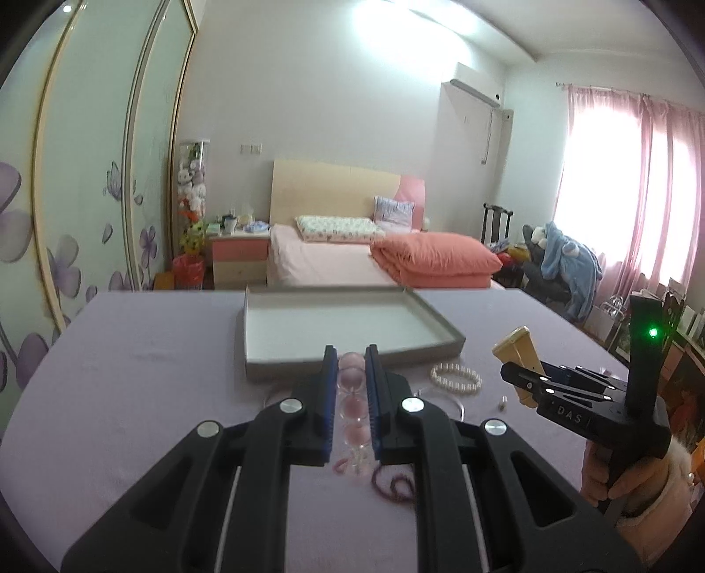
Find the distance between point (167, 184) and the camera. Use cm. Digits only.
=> 168.2
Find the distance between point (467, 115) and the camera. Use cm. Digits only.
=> 240.8
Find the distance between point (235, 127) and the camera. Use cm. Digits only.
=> 177.7
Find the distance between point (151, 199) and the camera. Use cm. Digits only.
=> 139.3
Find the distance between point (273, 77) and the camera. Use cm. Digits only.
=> 168.6
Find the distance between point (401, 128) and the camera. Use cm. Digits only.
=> 225.3
